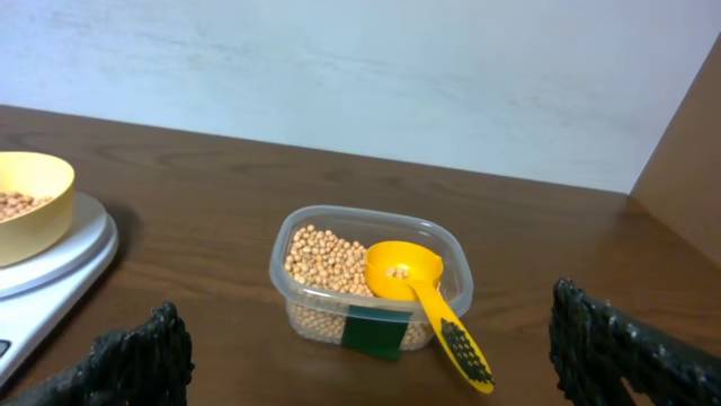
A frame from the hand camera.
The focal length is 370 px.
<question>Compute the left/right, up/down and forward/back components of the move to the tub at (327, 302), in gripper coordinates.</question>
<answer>left: 2.1 centimetres / down: 9.7 centimetres / forward: 12.9 centimetres</answer>
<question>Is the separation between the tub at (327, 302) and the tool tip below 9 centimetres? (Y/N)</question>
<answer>N</answer>
